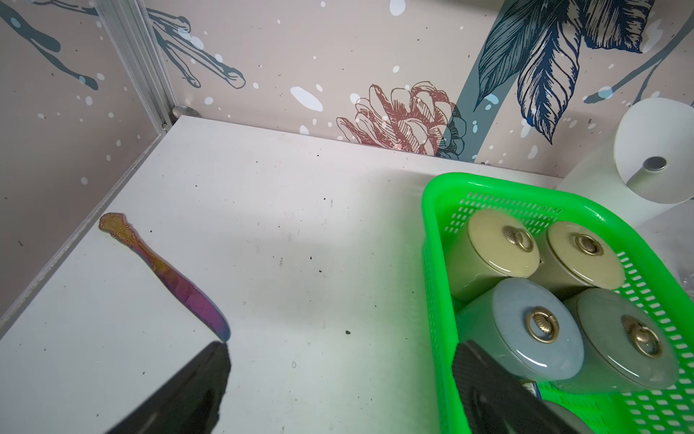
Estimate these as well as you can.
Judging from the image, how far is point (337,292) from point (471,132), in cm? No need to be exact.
About 40 cm

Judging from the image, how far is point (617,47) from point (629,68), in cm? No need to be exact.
About 5 cm

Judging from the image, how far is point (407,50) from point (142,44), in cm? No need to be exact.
About 43 cm

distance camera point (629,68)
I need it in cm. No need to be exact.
About 40 cm

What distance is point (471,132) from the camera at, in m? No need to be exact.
About 0.48 m

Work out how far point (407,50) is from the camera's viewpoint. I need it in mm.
About 399 mm

